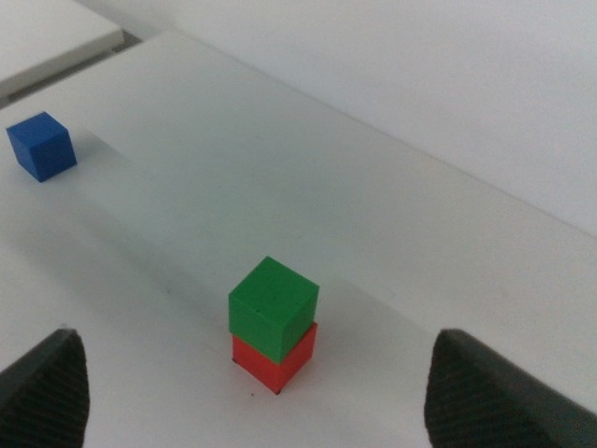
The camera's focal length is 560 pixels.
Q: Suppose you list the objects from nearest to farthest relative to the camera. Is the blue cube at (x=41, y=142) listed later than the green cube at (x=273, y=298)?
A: yes
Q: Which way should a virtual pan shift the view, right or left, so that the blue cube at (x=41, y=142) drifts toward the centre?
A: left
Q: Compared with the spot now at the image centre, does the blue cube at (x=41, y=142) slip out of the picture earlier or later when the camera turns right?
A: earlier
